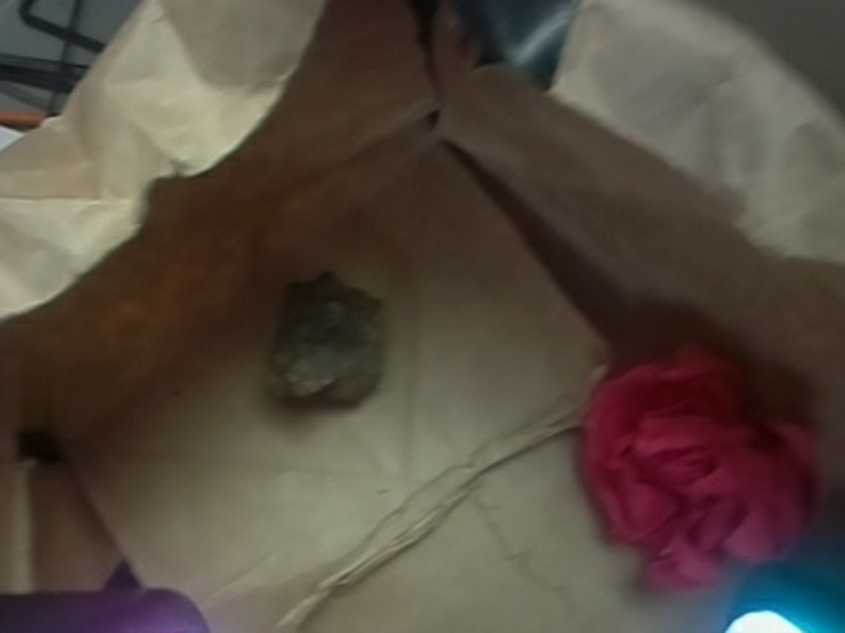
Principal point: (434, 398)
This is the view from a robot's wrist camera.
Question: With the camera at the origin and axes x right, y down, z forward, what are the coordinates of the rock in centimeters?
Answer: (-3.0, -1.7, 18.9)

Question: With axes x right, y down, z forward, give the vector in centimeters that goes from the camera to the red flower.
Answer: (6.7, 1.8, 16.7)

